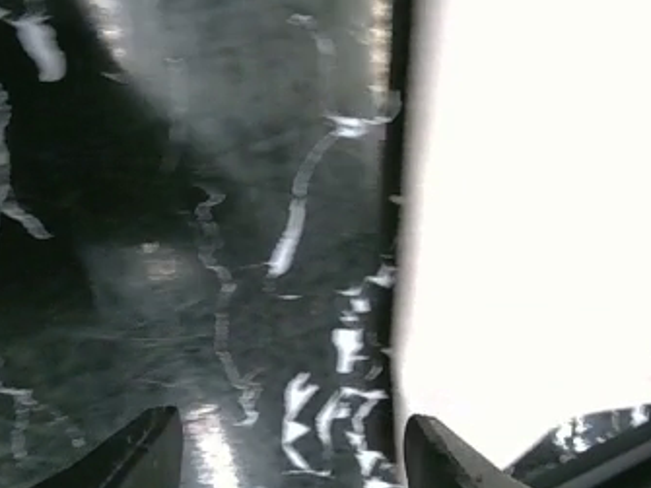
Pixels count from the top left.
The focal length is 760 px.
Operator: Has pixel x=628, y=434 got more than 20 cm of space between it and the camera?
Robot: Yes
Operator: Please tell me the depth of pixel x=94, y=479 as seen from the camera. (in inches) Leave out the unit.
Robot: 3.9
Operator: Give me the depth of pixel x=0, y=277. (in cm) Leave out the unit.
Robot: 15.3
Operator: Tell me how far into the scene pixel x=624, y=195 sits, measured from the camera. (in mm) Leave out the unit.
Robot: 223
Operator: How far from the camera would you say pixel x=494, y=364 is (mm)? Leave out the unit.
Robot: 227
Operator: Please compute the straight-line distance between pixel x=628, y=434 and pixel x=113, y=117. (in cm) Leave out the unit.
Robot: 23.2
